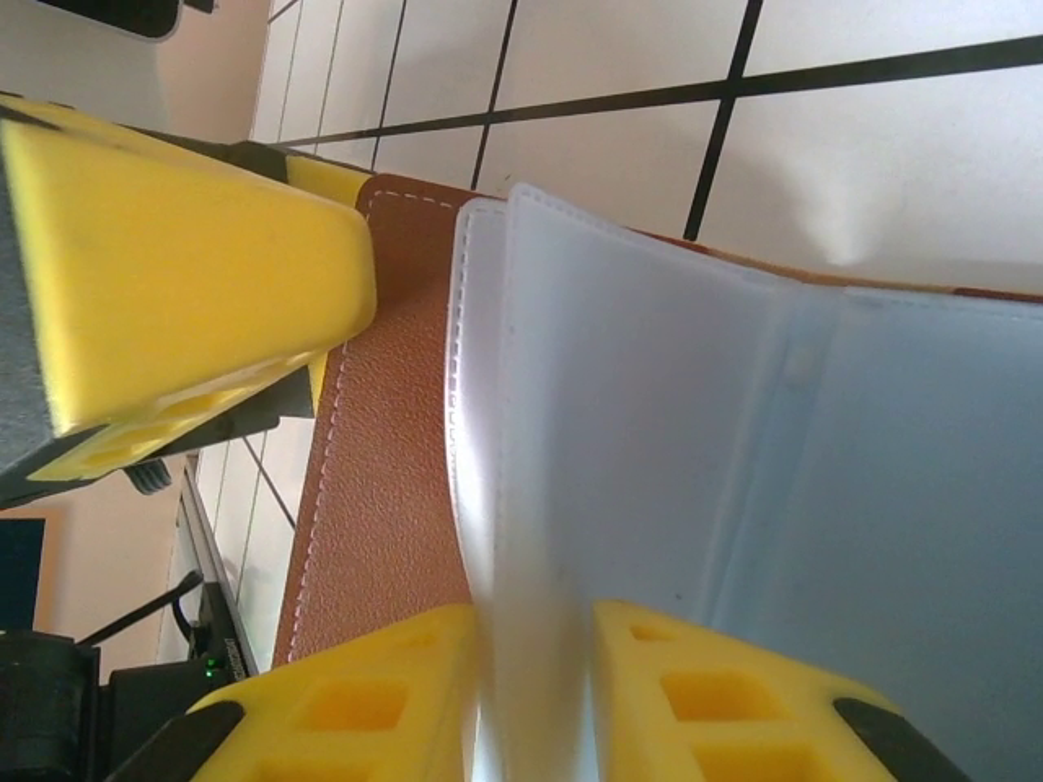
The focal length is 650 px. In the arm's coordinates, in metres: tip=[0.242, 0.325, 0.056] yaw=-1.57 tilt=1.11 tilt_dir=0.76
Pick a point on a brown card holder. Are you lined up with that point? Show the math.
Brown card holder: at (375, 561)
Where the gripper would land if lowered vertically: (535, 635)
Gap right in the picture ~ -0.020 m
Gap up in the picture ~ 0.010 m
Picture right, in the arm's axes = (cos(yaw), sin(yaw)) = (cos(-1.57), sin(-1.57)) = (0.001, -1.000)
Picture up, in the arm's axes = (-sin(yaw), cos(yaw)) = (1.000, 0.001)
Move = gap right * picture right + gap up * picture up = -0.020 * (0.001, -1.000) + 0.010 * (1.000, 0.001) = (0.010, 0.020) m
Target = tip + move = (0.242, 0.325) + (0.010, 0.020) = (0.252, 0.345) m
Length of the move = sqrt(0.010**2 + 0.020**2) = 0.022 m
Lined up (within 0.02 m)? 0.022 >= 0.02, so no
